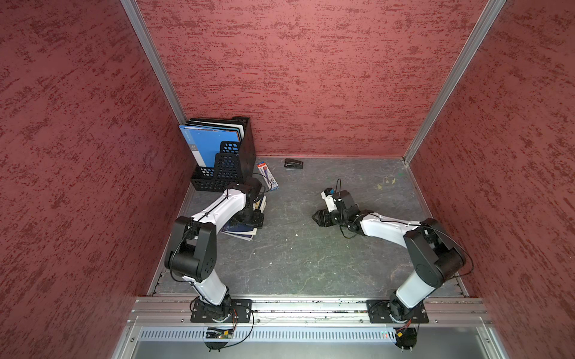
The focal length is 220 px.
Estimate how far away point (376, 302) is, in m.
0.769
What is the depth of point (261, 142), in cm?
117.7
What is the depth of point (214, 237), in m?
0.486
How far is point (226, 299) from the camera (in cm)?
67.3
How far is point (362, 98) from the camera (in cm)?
97.7
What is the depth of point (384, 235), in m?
0.598
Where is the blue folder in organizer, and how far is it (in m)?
(204, 143), 0.940 m
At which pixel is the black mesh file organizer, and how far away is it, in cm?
(236, 160), 88.2 cm
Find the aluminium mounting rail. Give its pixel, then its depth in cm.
(287, 312), 76.8 cm
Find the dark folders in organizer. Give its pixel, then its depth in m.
(209, 123), 0.926 m
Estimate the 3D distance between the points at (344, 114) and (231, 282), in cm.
87.9
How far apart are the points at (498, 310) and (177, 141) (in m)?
1.407
